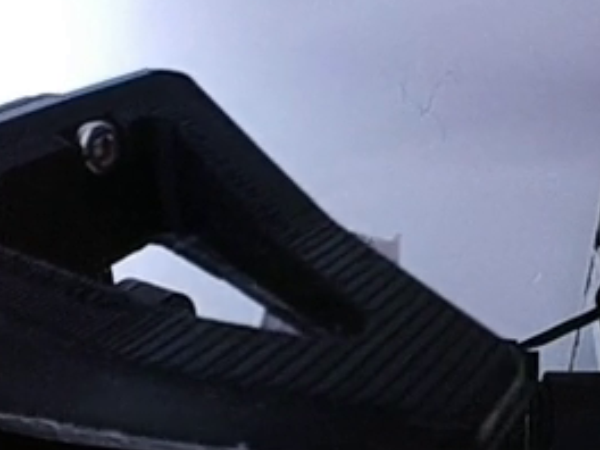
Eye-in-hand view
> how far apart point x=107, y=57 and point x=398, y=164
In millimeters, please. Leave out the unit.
240
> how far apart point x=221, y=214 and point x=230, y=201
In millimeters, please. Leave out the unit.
3
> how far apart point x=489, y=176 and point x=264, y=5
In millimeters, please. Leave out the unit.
219
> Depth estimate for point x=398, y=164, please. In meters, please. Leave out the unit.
0.602
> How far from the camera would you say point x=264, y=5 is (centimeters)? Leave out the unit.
53.1
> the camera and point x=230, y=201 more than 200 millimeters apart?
No
